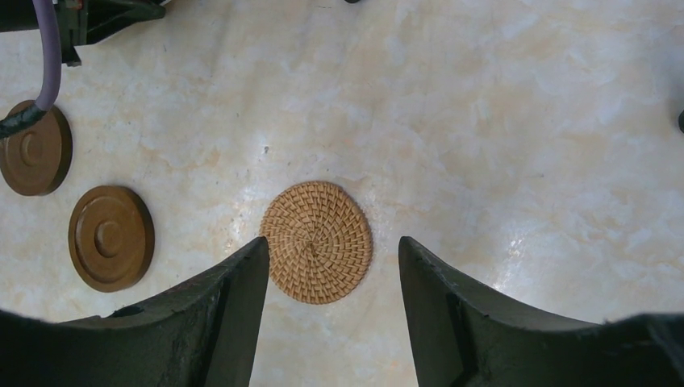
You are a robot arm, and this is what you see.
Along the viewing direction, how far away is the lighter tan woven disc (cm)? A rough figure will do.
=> 28
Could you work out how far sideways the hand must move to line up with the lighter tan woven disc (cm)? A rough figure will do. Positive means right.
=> -2
